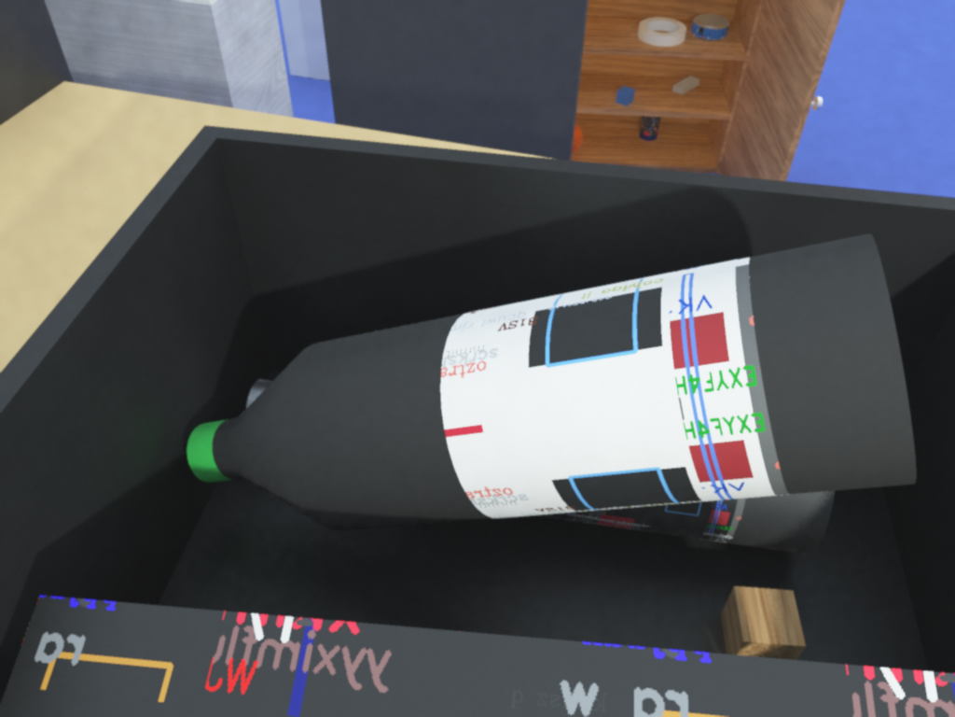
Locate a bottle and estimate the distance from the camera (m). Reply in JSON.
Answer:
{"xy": [592, 400], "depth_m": 0.277}

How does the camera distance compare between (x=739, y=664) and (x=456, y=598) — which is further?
(x=456, y=598)

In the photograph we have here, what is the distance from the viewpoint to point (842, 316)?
0.811 feet

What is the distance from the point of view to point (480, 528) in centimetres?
43.5

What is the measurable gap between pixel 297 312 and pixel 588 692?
1.014ft

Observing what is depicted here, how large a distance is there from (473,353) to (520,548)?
16.3 cm

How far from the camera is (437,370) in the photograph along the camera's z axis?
306 mm

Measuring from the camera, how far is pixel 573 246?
41.3 cm

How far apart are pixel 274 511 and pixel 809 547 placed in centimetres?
28.1

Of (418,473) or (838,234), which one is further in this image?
(838,234)

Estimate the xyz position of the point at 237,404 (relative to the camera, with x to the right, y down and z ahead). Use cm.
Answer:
(-14.2, 2.7, 46.9)

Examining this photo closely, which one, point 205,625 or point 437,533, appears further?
point 437,533

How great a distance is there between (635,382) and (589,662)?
0.09m

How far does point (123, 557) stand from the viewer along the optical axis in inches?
14.23

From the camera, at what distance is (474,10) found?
159.3cm

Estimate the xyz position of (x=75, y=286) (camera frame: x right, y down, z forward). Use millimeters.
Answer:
(-161, -29, 317)

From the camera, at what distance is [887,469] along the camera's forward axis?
0.26 metres

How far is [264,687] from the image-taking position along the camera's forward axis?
0.24 m
